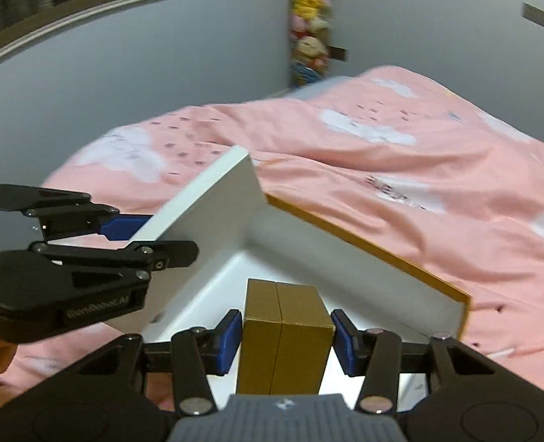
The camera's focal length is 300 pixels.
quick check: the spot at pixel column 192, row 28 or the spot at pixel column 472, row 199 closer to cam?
spot at pixel column 472, row 199

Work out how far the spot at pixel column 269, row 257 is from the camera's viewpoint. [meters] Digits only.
0.430

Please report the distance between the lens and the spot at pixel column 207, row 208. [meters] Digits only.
0.207

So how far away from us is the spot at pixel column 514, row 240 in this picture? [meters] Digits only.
0.382

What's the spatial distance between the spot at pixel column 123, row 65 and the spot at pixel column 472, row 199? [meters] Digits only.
1.396

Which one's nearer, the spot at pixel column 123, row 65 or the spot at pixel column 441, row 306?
spot at pixel column 441, row 306

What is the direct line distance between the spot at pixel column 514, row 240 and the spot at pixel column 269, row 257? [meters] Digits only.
0.399

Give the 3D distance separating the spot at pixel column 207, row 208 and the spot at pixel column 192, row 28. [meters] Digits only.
1.505

